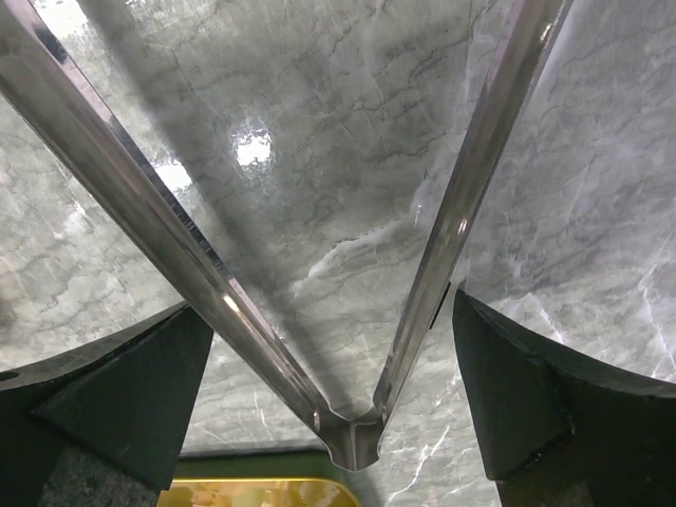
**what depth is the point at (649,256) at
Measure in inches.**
Maybe 5.3 inches.

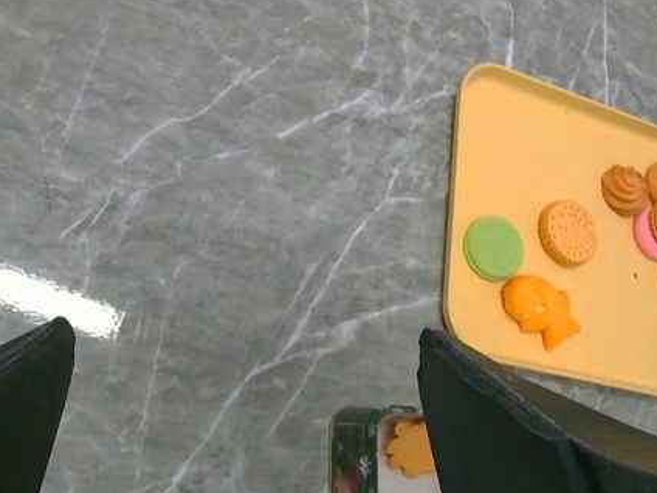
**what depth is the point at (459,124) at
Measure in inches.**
Maybe 17.5 inches.

